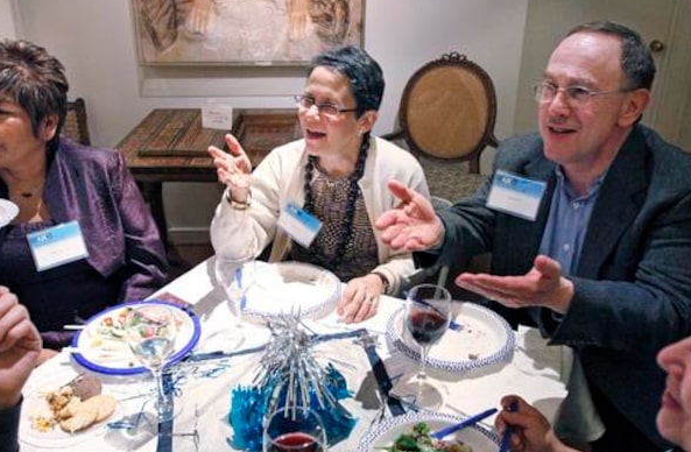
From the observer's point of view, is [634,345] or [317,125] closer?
[634,345]

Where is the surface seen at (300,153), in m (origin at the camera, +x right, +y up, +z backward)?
(-0.16, 0.26, -2.07)

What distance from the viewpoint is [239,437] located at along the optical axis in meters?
1.08

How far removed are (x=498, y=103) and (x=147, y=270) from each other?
2711 millimetres

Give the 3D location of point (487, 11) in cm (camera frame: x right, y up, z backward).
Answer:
(85, 129, -357)

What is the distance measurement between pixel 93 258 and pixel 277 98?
83.2 inches

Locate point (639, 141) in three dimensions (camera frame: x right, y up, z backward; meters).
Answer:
(0.79, 0.23, -1.62)

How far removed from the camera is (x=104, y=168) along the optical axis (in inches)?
72.8

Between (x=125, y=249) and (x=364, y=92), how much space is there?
943 millimetres

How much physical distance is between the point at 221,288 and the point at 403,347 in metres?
0.57

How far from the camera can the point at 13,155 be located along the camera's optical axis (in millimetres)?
1674

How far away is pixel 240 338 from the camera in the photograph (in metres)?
1.41

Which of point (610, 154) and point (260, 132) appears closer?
point (610, 154)

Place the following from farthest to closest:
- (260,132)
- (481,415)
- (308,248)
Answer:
1. (260,132)
2. (308,248)
3. (481,415)

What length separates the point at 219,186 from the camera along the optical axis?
3.87 metres

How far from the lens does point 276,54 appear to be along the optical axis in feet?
11.5

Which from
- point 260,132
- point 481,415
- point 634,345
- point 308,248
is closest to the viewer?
point 481,415

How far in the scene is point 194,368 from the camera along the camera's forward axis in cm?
129

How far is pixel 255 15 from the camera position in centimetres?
344

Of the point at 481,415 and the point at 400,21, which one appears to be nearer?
the point at 481,415

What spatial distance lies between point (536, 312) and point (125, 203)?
1367mm

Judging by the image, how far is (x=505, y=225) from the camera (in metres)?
1.87

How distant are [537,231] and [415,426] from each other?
904 millimetres
